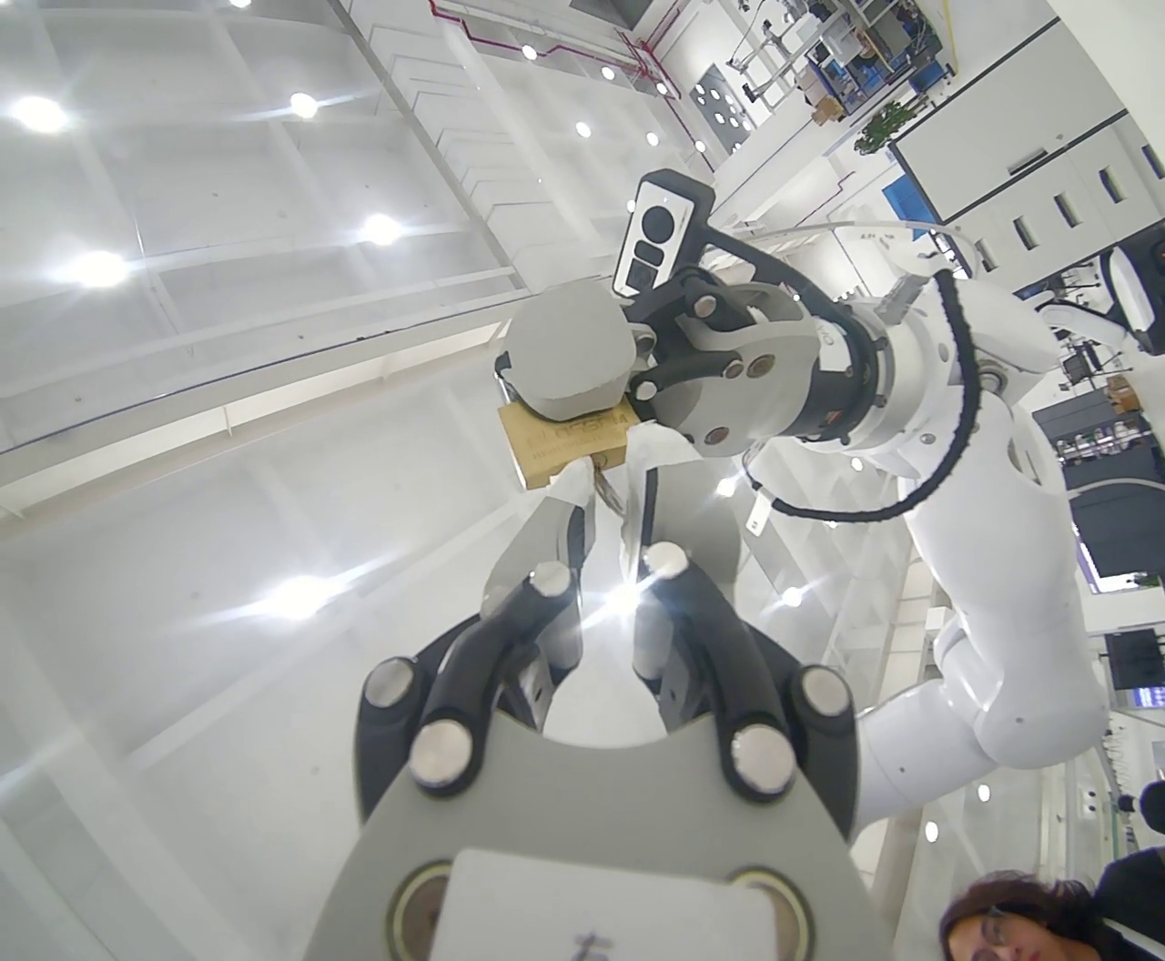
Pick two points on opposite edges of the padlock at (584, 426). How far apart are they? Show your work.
Actual span ≈ 4.3 cm
Edge pixels: (510, 448), (634, 413)
Span in pixels = √((634 − 510)² + (448 − 413)²) = 129 px
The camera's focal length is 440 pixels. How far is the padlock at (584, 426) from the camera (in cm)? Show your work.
Depth = focal length × actual span ÷ span in pixels = 440 × 4.3 ÷ 129 = 14.7 cm
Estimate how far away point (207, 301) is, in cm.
260.9
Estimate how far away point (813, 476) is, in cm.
495.9
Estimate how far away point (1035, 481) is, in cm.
21.4
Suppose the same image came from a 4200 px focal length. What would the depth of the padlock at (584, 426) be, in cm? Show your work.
Depth = focal length × actual span ÷ span in pixels = 4200 × 4.3 ÷ 129 = 140.0 cm
